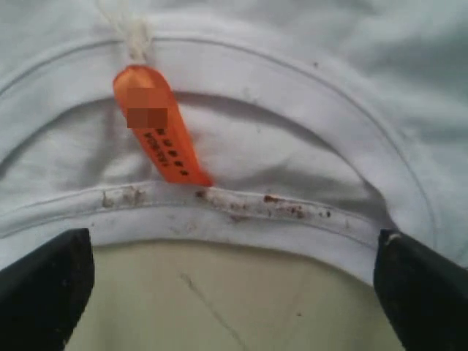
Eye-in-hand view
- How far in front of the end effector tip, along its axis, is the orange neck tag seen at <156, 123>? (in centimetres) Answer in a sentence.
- Along the tool axis, the orange neck tag seen at <156, 123> sits beyond the tool tip by 2.4 cm.
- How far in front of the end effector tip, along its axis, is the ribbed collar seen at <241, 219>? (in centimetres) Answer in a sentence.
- Along the tool axis, the ribbed collar seen at <241, 219> sits beyond the tool tip by 3.5 cm.
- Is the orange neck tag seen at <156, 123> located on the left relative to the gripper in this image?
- yes
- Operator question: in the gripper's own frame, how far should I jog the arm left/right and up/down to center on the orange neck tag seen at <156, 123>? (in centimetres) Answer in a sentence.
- It's 2.9 cm to the left and 3.9 cm up in the gripper's frame.
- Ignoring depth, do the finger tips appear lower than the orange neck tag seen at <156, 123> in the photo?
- Yes.
